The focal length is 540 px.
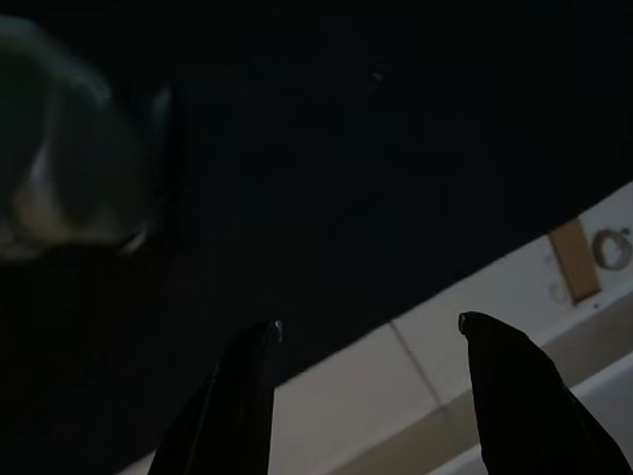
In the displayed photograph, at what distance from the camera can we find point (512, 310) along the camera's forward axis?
651 mm

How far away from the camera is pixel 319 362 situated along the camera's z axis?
0.613 meters

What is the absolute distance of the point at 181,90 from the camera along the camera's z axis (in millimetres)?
495

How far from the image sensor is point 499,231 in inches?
24.17

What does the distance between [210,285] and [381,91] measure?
264mm

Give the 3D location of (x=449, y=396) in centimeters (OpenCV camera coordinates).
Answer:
(16.7, 20.0, 66.7)

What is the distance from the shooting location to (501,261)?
2.054ft

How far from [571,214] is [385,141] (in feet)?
0.846

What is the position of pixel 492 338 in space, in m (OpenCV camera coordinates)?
(0.032, 0.019, 0.098)

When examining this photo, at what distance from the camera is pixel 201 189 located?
0.516 m

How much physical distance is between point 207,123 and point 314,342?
26.5 centimetres

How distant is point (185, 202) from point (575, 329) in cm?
50.8

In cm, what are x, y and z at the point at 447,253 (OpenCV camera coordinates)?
(14.9, 1.8, 60.4)

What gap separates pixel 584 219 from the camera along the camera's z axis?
0.641m

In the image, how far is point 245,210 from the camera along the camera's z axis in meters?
0.535

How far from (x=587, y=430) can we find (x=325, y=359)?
1.813ft

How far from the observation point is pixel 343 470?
2.200ft
